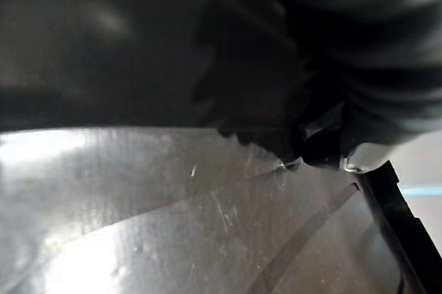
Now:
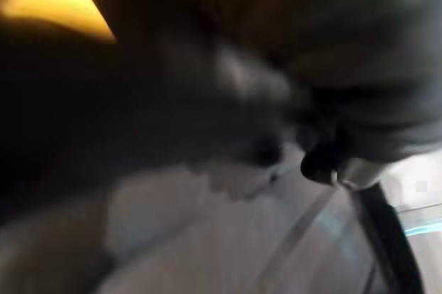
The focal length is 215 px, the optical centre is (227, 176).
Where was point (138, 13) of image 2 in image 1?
out of view
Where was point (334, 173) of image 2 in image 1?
on the gripper
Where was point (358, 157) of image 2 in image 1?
on the gripper
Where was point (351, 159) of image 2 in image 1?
on the gripper
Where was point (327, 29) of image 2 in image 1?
on the gripper
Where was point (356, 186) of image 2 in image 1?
on the gripper
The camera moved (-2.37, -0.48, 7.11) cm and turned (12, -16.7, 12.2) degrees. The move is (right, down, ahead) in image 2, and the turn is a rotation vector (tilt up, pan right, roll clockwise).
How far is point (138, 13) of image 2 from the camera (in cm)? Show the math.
Same point in image 1: out of view, so can't triangulate
Depth ~ 6.8 cm
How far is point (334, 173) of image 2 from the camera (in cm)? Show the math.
Same point in image 1: it moves with the camera, so can't triangulate
Depth ~ 9.5 cm
